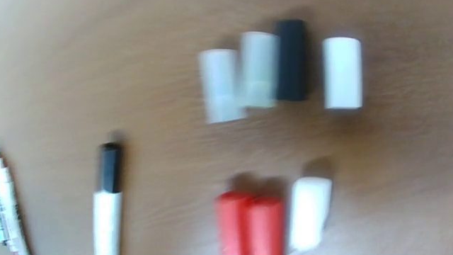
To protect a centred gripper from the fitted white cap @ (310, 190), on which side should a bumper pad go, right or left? right
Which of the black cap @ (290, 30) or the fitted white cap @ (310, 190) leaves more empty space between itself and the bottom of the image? the black cap
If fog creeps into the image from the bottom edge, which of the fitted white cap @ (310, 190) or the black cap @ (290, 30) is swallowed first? the fitted white cap
